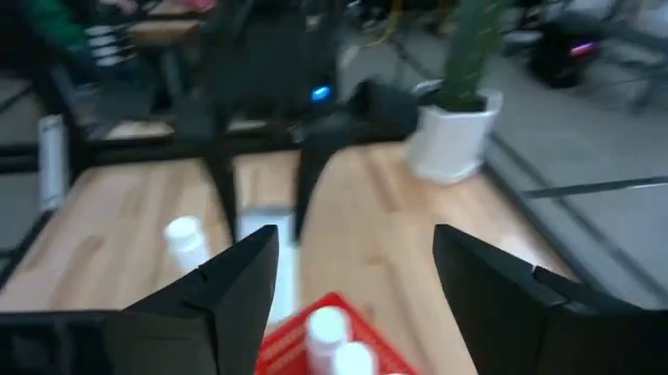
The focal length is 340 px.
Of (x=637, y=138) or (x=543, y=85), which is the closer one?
(x=637, y=138)

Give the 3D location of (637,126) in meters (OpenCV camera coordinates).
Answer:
(2.293, -0.458, 2.561)

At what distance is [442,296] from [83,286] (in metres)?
0.452

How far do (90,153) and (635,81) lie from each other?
13.140ft

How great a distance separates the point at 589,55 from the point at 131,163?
11.822ft

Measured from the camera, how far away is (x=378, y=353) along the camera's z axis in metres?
0.318

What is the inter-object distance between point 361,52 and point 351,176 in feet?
10.739

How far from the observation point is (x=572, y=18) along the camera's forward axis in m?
2.943

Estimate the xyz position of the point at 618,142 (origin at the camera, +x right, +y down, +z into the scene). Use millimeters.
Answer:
(1998, -315, 2378)

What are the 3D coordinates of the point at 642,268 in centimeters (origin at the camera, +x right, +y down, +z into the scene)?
(138.3, 36.6, 152.4)

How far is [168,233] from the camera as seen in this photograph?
1.328 ft

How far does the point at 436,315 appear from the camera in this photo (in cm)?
40.4

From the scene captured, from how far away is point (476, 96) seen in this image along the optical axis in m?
0.539

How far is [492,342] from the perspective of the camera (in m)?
0.077

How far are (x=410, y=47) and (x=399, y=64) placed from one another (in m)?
0.570

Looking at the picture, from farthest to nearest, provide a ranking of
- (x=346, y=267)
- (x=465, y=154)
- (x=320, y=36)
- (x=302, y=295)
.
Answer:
(x=465, y=154), (x=346, y=267), (x=302, y=295), (x=320, y=36)

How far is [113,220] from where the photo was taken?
1.690 feet

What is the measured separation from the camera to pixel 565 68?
293.3 cm

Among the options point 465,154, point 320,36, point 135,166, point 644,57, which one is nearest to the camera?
point 320,36

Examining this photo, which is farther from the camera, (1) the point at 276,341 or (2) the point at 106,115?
(1) the point at 276,341

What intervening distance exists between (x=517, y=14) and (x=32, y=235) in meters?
4.604

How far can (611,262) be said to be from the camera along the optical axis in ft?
5.094

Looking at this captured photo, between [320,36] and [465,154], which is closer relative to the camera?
[320,36]
